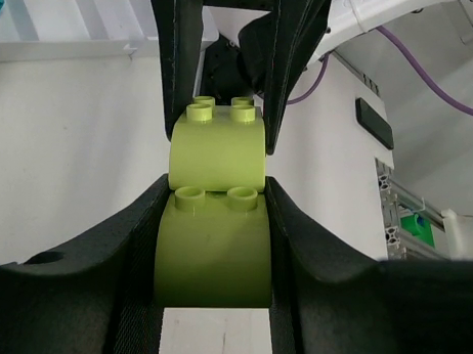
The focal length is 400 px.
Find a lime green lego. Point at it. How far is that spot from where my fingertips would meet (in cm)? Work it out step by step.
Where the fingertips would meet: pixel (219, 183), depth: about 14.9 cm
Lime green lego: pixel (212, 258), depth: about 10.6 cm
Ahead = object depth - fingertip depth = 10.6 - 14.9 = -4.3 cm
Right of the fingertips: about 0.0 cm
Down from the fingertips: about 1.5 cm
Distance = sqrt(ahead^2 + right^2 + down^2) = sqrt((-4.3)^2 + 0.0^2 + 1.5^2) = 4.6 cm
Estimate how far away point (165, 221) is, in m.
0.11
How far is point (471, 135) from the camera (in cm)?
136.1
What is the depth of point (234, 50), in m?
0.57
